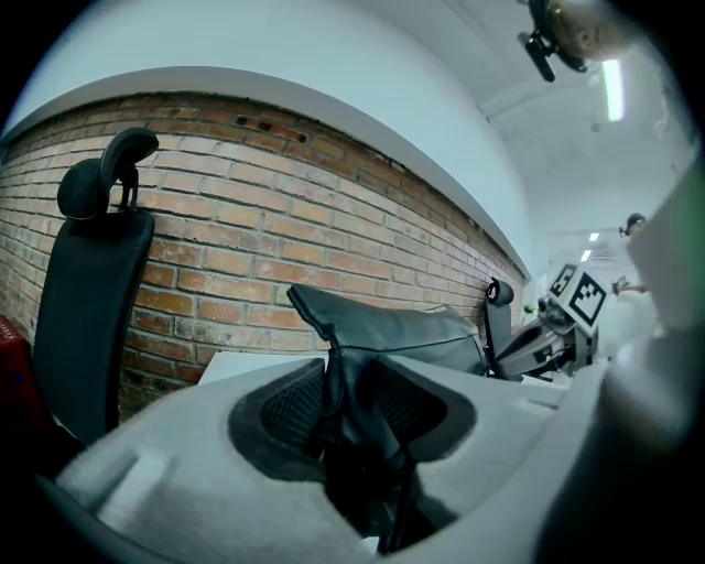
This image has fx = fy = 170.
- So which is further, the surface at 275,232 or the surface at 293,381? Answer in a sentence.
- The surface at 275,232 is deeper.
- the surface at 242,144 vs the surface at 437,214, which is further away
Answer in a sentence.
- The surface at 437,214 is further.
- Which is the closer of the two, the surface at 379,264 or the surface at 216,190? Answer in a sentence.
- The surface at 216,190 is the nearer one.
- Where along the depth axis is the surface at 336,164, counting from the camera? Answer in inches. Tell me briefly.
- Roughly 18.0 inches from the viewpoint.
